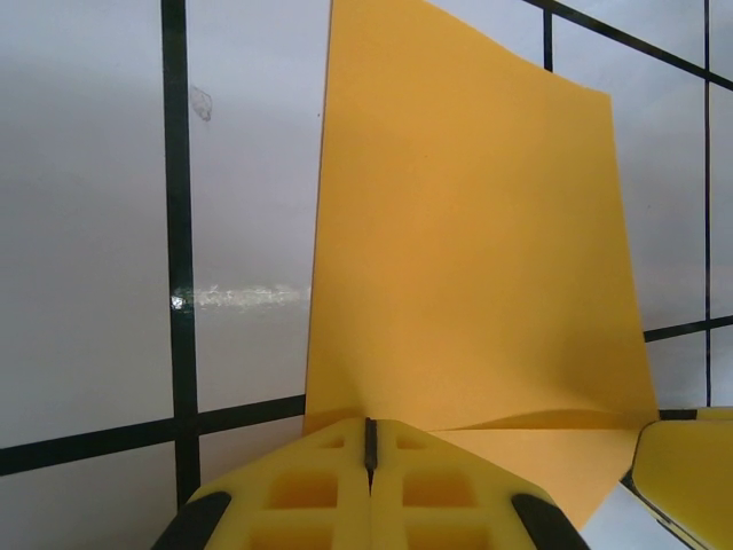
What is the depth value of the surface at [685, 237]?
(1) 100 millimetres
(2) 172 millimetres
(2)
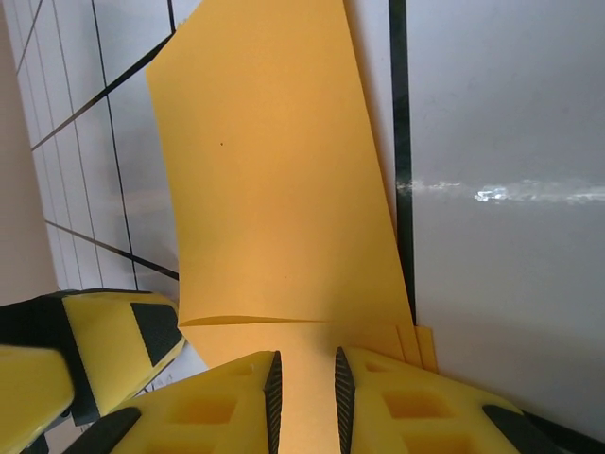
What is the depth value of the surface at [269, 363]?
(1) 158 millimetres
(2) 82 millimetres
(3) 22 millimetres
(4) 42 millimetres
(2)
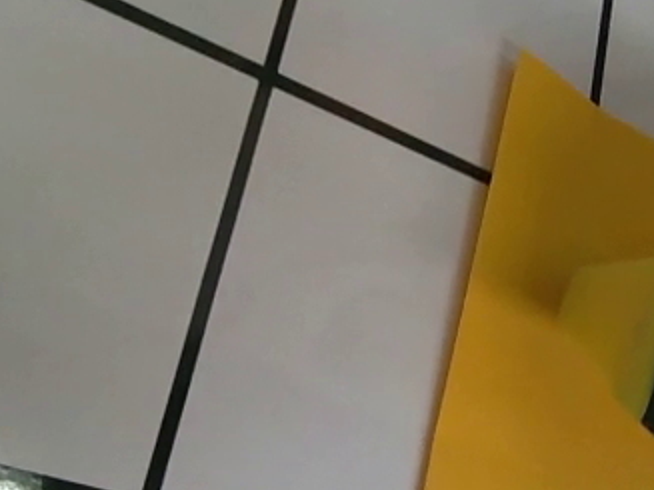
What is the depth value of the surface at [261, 477]?
(1) 111 millimetres
(2) 170 millimetres
(2)
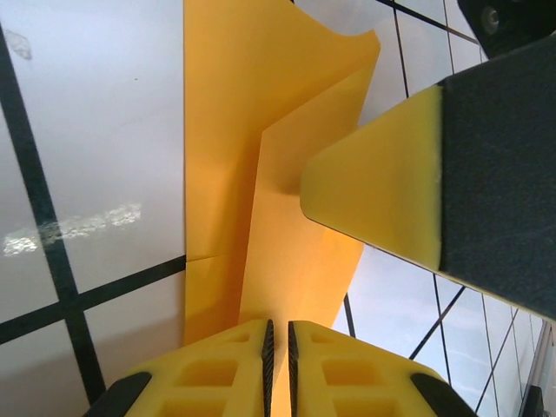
What is the depth value of the surface at [408, 225]?
(1) 131 millimetres
(2) 66 millimetres
(2)
